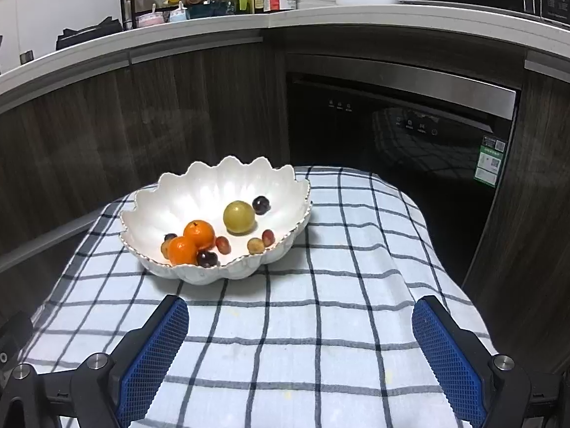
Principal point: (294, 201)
Q: Relative to the camera, where is the built-in dishwasher? Axes are x right, y down, z forward; units are centimeters.
A: 25.0, -14.5, 52.5
